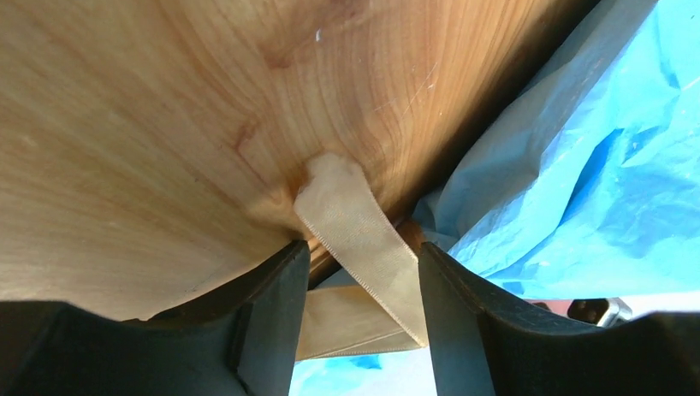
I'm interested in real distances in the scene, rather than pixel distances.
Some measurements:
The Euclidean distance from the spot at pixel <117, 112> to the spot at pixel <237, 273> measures 8.5cm.
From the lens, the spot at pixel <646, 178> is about 17.2cm away.
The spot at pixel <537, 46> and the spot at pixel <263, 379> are 17.0cm apart.
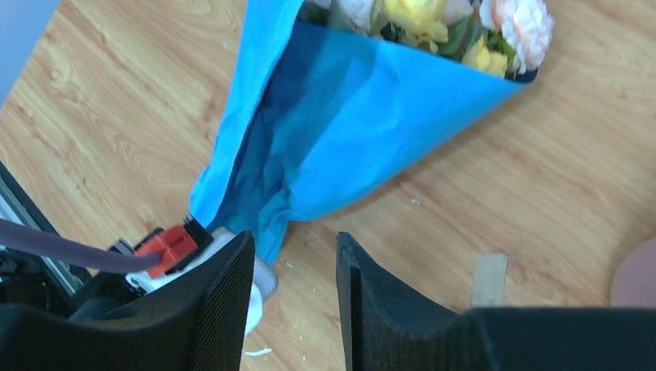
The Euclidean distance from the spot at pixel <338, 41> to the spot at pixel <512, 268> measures 25.7cm.
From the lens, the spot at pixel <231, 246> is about 12.2cm away.
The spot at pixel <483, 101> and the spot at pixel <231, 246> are 26.6cm apart.
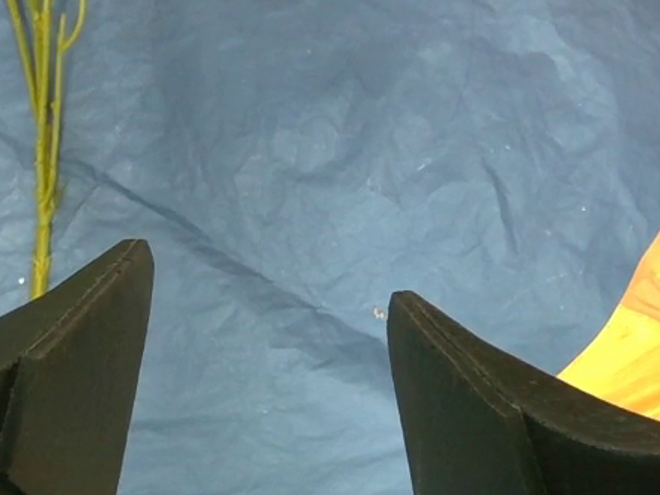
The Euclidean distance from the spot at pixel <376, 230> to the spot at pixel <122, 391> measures 22.2cm.
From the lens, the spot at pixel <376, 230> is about 33.3cm away.
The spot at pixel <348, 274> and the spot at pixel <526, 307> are 9.6cm apart.
